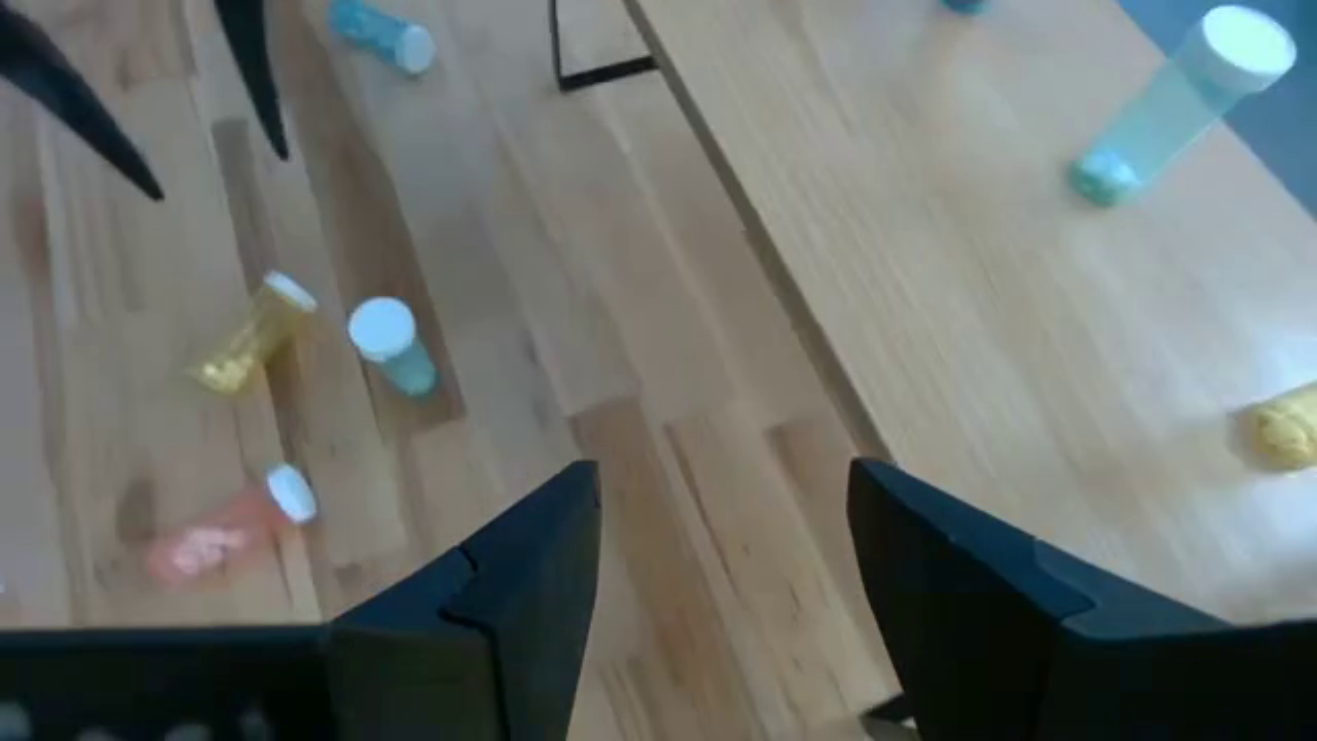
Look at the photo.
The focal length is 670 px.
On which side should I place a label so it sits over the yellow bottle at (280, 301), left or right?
left
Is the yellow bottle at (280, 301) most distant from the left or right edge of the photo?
right
